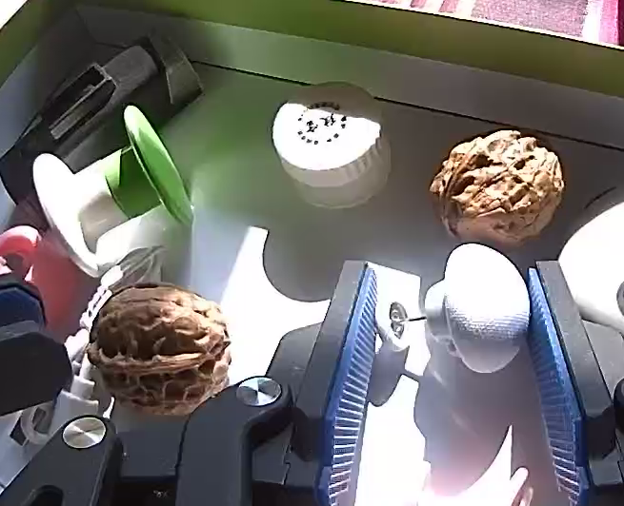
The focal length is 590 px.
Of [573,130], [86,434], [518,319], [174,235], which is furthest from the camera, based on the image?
[174,235]

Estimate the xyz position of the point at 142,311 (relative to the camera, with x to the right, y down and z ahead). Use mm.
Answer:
(-34, 13, 115)

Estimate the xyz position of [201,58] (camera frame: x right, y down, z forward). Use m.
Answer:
(-0.037, -0.059, 0.176)

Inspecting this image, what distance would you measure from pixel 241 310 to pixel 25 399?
5.6 cm

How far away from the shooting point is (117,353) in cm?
11.5

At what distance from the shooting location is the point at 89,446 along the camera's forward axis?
0.077 m

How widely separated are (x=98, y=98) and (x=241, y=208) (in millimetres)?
52

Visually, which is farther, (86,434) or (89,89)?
(89,89)

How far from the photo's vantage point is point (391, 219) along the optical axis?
14.1 cm

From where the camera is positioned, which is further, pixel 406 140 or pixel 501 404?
pixel 406 140

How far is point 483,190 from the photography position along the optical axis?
0.375 feet

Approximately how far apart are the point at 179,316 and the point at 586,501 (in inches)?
3.17

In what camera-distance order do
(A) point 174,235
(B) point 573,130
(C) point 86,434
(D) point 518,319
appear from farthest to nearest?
(A) point 174,235 → (B) point 573,130 → (D) point 518,319 → (C) point 86,434

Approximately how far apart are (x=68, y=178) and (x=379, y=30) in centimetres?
8.6

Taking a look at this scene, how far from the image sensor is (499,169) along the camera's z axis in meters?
0.114

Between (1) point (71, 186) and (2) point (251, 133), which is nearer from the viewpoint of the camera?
(1) point (71, 186)

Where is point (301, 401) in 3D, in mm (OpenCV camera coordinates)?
(-2, 22, 86)

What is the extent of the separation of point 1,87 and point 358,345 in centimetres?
14.8

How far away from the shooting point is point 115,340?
0.115m

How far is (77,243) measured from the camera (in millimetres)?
130

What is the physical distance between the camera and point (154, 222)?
0.158 metres

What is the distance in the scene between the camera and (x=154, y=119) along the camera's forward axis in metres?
0.162

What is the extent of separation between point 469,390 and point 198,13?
12.5 cm
